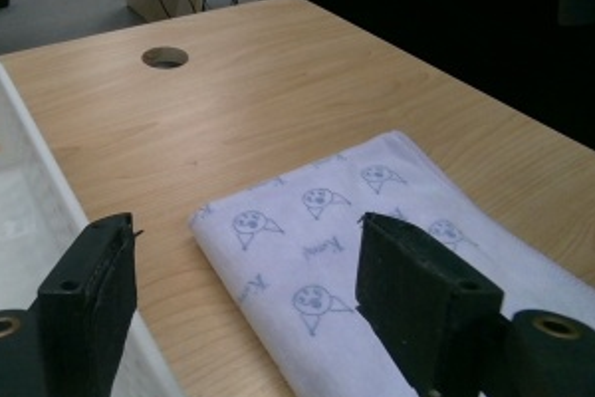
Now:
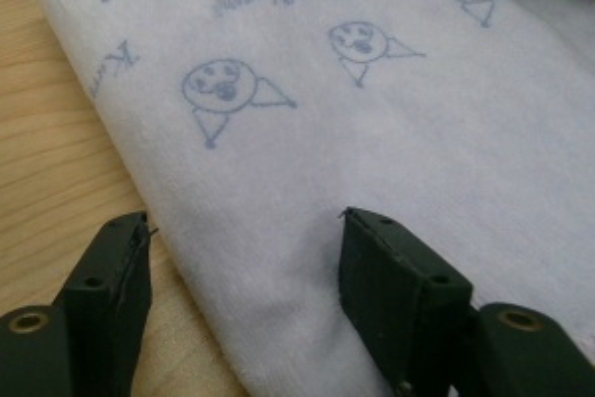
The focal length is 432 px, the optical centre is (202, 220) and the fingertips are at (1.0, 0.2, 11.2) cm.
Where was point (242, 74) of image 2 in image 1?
[323, 294]
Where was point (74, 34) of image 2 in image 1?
[227, 267]
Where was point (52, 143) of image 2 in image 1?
[212, 325]
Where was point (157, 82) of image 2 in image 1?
[280, 298]
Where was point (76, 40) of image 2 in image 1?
[228, 270]
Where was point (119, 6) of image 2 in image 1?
[253, 253]
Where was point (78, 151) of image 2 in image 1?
[227, 331]
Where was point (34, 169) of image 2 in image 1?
[205, 342]
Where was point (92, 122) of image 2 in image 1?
[232, 311]
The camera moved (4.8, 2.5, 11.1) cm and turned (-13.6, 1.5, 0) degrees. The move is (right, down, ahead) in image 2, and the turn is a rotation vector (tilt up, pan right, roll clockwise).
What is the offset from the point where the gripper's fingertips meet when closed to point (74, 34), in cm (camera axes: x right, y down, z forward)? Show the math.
In image 1: (227, 267)
Lens distortion: small
With the camera's turn undone = (227, 267) rotated by (13.6, -1.5, 0) degrees = (216, 164)
Parallax in x = 216 - 74 = 142 px
Pixels from centre = 216 - 202 = 14 px
Depth = (focal length * move right - pixels from centre * move ahead) / parallax = (432 * 4.8 - 14 * 11.1) / 142 = (2073.6 - 155.4) / 142 = 1918.2 / 142 = 13.5 cm
Right of the camera = (x - centre x) * depth / focal length = (74 - 202) * 13.5 / 432 = -4.0 cm
Down from the camera = (y - centre y) * depth / focal length = (34 - 220) * 13.5 / 432 = -5.8 cm
From the fingertips = (right, down, depth) - fingertips = (-4.0, -5.8, 13.5) - (1.0, 0.2, 11.2) = (-5.0, -6.0, 2.3) cm
Between the fingers? no
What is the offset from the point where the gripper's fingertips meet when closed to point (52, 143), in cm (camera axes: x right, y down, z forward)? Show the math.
In image 1: (212, 325)
Lens distortion: small
With the camera's turn undone = (212, 325) rotated by (13.6, -1.5, 0) degrees = (201, 220)
Parallax in x = 201 - 52 = 149 px
Pixels from centre = 201 - 202 = -1 px
Depth = (focal length * move right - pixels from centre * move ahead) / parallax = (432 * 4.8 - (-1) * 11.1) / 149 = (2073.6 - (-11.1)) / 149 = 2084.7 / 149 = 14.0 cm
Right of the camera = (x - centre x) * depth / focal length = (52 - 202) * 14.0 / 432 = -4.9 cm
Down from the camera = (y - centre y) * depth / focal length = (143 - 220) * 14.0 / 432 = -2.5 cm
From the fingertips = (right, down, depth) - fingertips = (-4.9, -2.5, 14.0) - (1.0, 0.2, 11.2) = (-5.9, -2.7, 2.8) cm
Between the fingers? no
